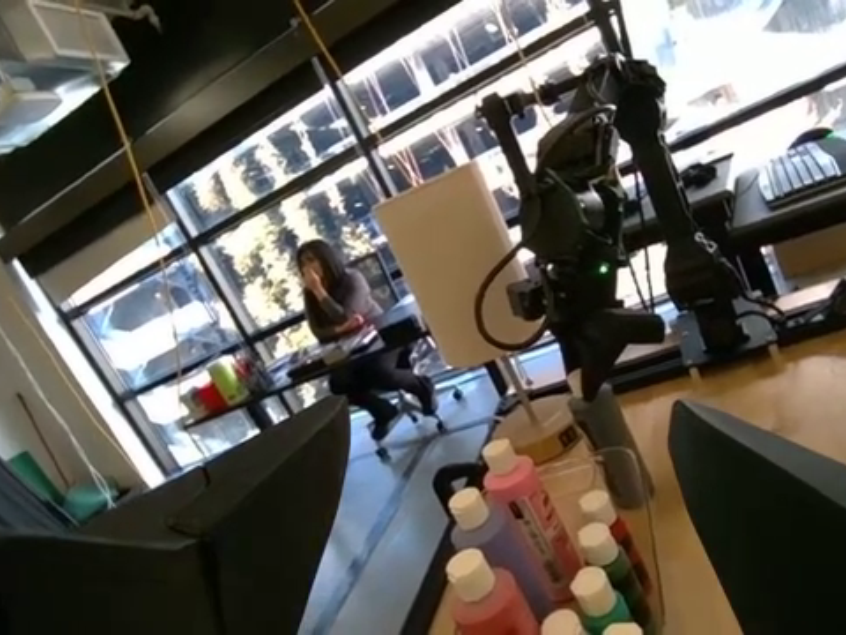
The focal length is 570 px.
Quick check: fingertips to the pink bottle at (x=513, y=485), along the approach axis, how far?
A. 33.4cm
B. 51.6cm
A
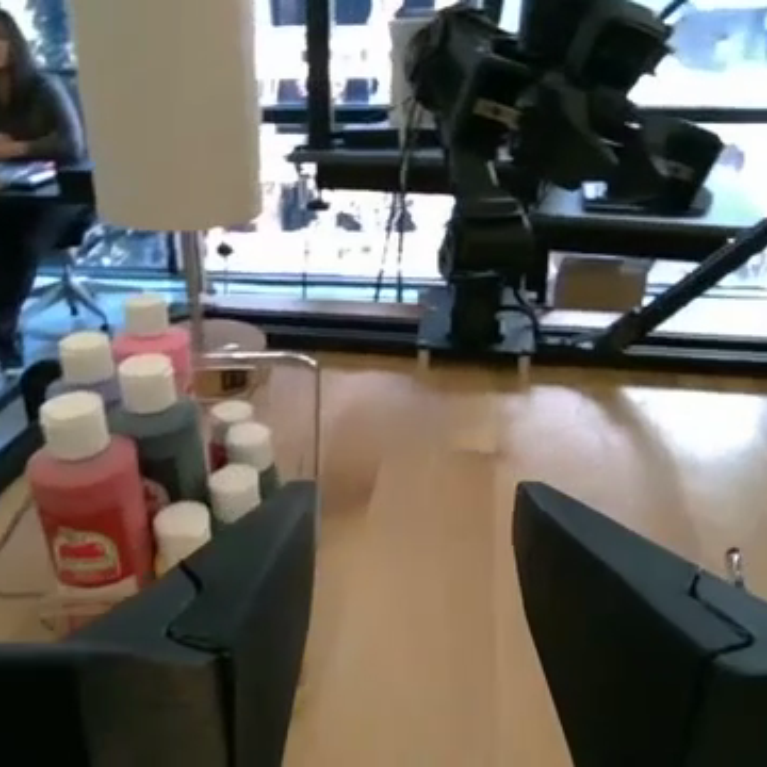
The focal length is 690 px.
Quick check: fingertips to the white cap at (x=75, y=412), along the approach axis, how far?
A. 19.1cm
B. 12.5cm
A
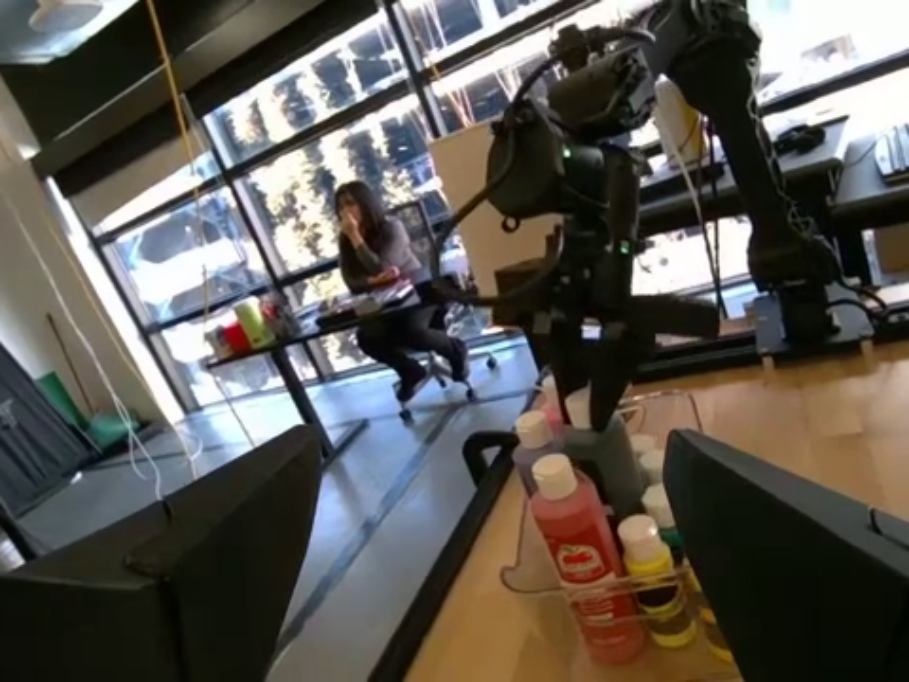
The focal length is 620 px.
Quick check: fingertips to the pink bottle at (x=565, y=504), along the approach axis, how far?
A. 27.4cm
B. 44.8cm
A
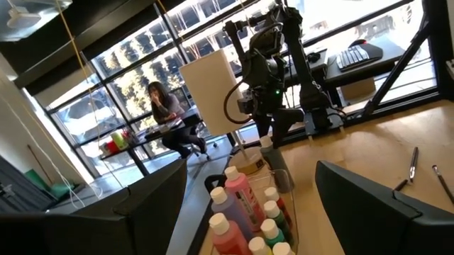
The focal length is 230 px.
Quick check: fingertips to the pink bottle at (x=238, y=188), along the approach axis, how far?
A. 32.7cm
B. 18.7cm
A
